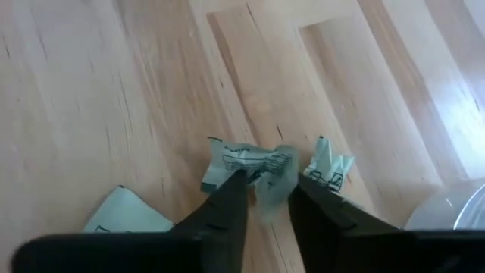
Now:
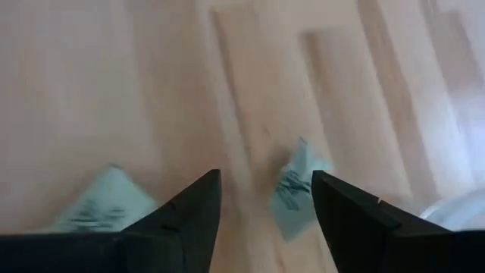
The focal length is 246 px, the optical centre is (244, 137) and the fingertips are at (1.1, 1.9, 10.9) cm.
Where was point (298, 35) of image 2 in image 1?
[299, 29]
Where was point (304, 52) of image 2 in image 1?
[308, 46]
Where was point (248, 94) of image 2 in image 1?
[257, 96]
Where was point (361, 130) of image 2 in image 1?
[378, 120]
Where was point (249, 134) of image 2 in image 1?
[262, 138]
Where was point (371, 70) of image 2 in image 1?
[379, 57]
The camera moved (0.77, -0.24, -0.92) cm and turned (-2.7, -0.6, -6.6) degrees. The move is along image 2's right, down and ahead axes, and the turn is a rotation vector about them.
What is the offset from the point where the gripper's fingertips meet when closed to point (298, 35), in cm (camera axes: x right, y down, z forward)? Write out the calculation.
Match in image 1: (299, 29)
Lens distortion: small
With the camera's turn undone = (299, 29) rotated by (2.7, 0.6, 6.6) degrees = (316, 22)
Shift in x = 316 - 298 = 18 px
Pixels from centre = 316 - 244 = 72 px
Depth = (focal length × move right - pixels from centre × move ahead) / shift = (246 × 0.77 - 72 × (-0.92)) / 18 = (189.42 - (-66.24)) / 18 = 255.66 / 18 = 14.2 cm
Right of the camera = (x - centre x) × depth / focal length = (298 - 244) × 14.2 / 246 = 3.1 cm
Down from the camera = (y - centre y) × depth / focal length = (35 - 137) × 14.2 / 246 = -5.9 cm
From the fingertips = (right, down, depth) - fingertips = (3.1, -5.9, 14.2) - (1.1, 1.9, 10.9) = (2.0, -7.8, 3.3) cm
Between the fingers? no
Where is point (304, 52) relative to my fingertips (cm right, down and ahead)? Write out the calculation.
Match in image 1: (308, 46)
Lens distortion: small
With the camera's turn undone = (308, 46) rotated by (2.7, 0.6, 6.6) degrees = (323, 41)
Shift in x = 323 - 304 = 19 px
Pixels from centre = 323 - 244 = 79 px
Depth = (focal length × move right - pixels from centre × move ahead) / shift = (246 × 0.77 - 79 × (-0.92)) / 19 = (189.42 - (-72.68)) / 19 = 262.1 / 19 = 13.8 cm
Right of the camera = (x - centre x) × depth / focal length = (304 - 244) × 13.8 / 246 = 3.4 cm
Down from the camera = (y - centre y) × depth / focal length = (52 - 137) × 13.8 / 246 = -4.8 cm
From the fingertips = (right, down, depth) - fingertips = (3.4, -4.8, 13.8) - (1.1, 1.9, 10.9) = (2.3, -6.7, 2.9) cm
Between the fingers? no
